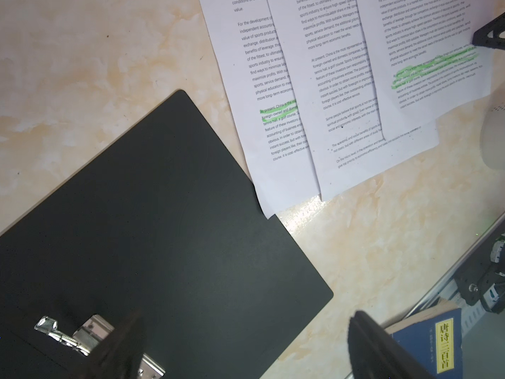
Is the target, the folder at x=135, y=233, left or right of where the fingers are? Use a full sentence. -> To center on the folder at x=135, y=233, the arm must translate left.
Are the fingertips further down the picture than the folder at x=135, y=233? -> Yes.
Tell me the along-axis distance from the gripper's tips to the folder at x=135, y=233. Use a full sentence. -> The along-axis distance from the fingertips to the folder at x=135, y=233 works out to 0.134m.
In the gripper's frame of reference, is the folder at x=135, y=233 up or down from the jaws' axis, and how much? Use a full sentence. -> For the arm to point straight at the folder at x=135, y=233, its up/down shift in the gripper's frame is 0.057m down.
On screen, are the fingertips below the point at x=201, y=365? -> No.
